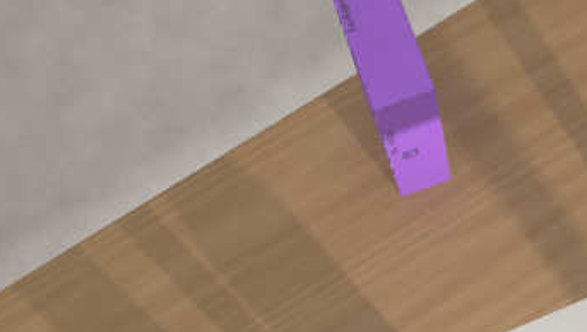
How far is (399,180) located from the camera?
2.892 ft

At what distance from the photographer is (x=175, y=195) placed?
95.1 cm

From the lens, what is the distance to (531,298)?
0.88 meters

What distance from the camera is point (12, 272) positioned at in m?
1.96

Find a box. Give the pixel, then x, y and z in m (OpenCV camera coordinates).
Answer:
(392, 77), at (0.061, -0.054, 0.750)

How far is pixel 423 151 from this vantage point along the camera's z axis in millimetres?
840

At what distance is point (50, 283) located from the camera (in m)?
0.95
